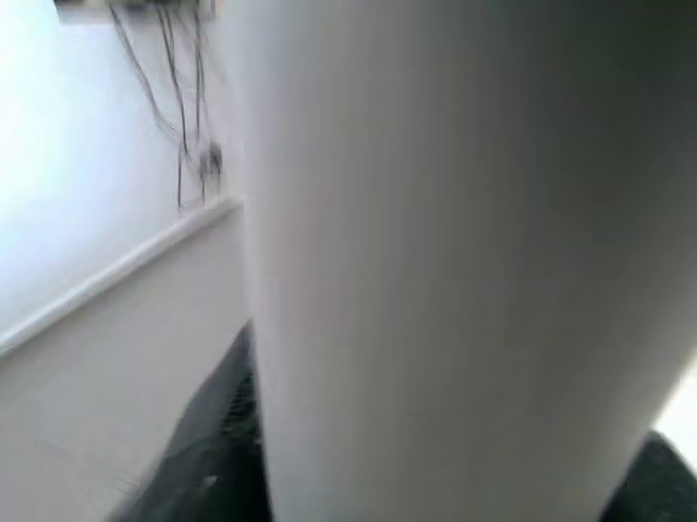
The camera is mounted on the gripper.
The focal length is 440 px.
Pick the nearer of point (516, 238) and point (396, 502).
Of point (516, 238) and point (396, 502), the one in front from the camera's view is point (516, 238).

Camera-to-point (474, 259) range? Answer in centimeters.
Relative to the camera, point (474, 259) sits at a depth of 4.3 cm.

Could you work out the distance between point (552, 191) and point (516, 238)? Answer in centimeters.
From point (552, 191) to point (516, 238) it is 0.5 cm.

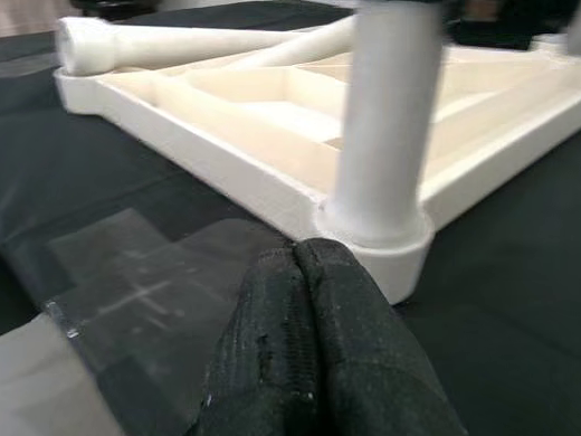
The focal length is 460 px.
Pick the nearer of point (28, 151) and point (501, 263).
Of point (28, 151) and point (501, 263), the one in front from the camera's view is point (501, 263).

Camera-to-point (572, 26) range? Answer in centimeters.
Relative to the camera, point (572, 26) sits at a depth of 13.4 cm.

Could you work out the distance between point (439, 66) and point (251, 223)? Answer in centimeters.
From point (439, 66) to point (251, 223) it is 13.3 cm.

